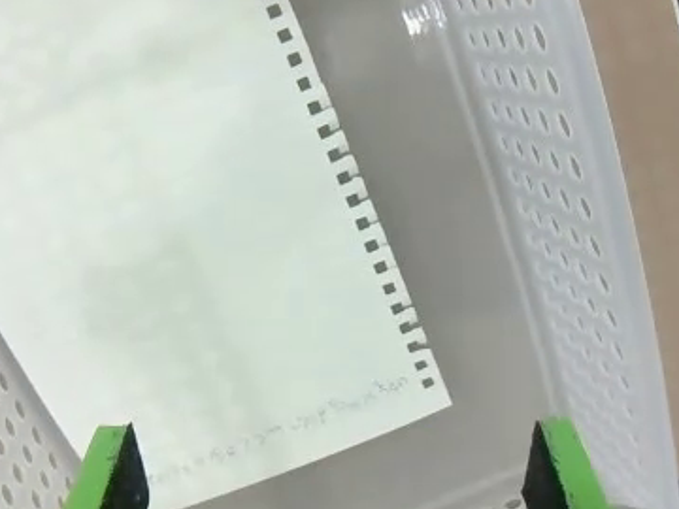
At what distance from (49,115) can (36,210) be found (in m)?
0.033

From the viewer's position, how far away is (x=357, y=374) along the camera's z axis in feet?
0.815

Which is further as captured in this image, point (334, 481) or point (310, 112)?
point (334, 481)

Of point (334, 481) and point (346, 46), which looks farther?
point (334, 481)

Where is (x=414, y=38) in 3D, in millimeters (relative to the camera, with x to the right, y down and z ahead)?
(24, -70, 215)

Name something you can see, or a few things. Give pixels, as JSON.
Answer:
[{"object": "white mesh basket", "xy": [538, 59]}]

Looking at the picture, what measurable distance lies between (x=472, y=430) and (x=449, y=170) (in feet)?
0.346

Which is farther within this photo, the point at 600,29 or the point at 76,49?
the point at 600,29

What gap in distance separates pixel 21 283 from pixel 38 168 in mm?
42

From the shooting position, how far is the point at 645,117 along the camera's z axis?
240 mm

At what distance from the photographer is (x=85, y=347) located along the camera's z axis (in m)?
0.235

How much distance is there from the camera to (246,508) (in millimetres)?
264

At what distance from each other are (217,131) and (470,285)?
0.342ft

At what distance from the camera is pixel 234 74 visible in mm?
211

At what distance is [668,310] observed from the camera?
0.267m

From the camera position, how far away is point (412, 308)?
0.243 metres

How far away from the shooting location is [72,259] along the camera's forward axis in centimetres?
22.4

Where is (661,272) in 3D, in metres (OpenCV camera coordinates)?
(0.132, 0.008, 0.261)
